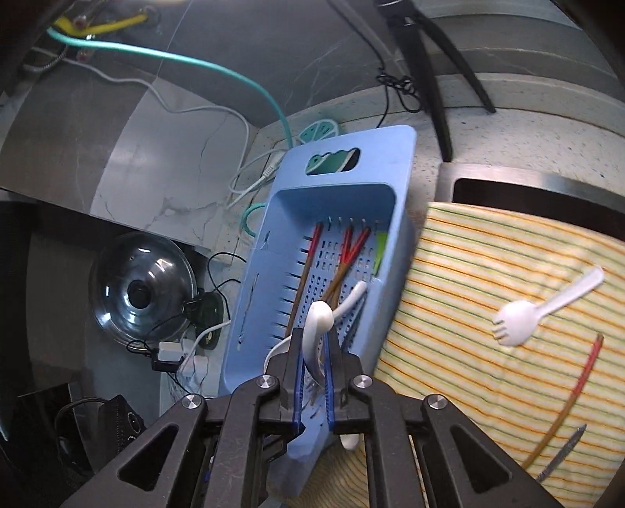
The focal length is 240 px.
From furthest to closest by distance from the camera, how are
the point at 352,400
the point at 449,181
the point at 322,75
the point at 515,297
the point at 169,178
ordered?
the point at 169,178 → the point at 322,75 → the point at 449,181 → the point at 515,297 → the point at 352,400

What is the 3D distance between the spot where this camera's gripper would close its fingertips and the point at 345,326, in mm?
137

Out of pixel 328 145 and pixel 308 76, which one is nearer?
pixel 328 145

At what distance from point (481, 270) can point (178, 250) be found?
0.61m

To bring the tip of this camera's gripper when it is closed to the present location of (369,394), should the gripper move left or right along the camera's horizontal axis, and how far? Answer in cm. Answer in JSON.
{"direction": "right", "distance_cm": 1.8}

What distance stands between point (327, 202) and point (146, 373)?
2.528 ft

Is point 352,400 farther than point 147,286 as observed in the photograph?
No

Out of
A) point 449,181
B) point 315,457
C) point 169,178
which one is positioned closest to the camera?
point 315,457

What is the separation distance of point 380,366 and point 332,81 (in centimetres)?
36.8

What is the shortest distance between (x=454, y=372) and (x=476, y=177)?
0.19 metres

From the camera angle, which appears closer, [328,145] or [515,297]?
[515,297]

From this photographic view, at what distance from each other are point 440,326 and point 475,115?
255 mm

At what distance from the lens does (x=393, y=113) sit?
0.928ft

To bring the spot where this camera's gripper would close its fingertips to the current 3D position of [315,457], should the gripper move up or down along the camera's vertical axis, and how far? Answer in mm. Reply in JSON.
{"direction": "down", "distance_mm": 122}

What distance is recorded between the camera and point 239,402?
0.222 feet

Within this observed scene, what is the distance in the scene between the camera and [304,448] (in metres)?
0.19

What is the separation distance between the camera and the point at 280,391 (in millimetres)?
80

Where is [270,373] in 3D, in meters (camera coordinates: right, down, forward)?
(-0.018, 0.042, 0.092)

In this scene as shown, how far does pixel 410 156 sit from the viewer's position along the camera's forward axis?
0.17m

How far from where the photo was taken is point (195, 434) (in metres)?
0.05

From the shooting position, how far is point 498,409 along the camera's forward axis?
11.8 centimetres

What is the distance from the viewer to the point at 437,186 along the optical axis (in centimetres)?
22.6

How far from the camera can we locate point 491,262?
14.9 cm

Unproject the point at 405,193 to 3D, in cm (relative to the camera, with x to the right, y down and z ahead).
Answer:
(6.7, -5.8, 16.3)

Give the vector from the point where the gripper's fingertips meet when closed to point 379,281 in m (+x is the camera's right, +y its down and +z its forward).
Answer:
(0.045, -0.030, 0.034)

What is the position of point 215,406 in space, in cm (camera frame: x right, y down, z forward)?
(-3.4, 4.7, 7.0)

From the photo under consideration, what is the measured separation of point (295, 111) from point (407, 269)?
1.169 ft
